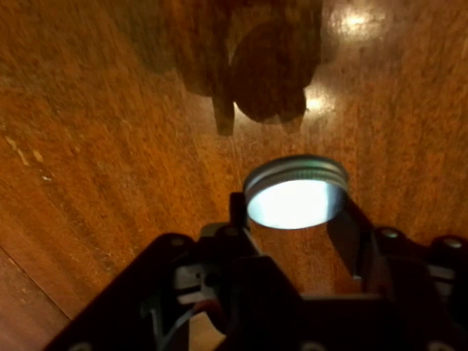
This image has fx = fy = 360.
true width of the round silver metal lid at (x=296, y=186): 40 mm.
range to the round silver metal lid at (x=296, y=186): 136 mm.
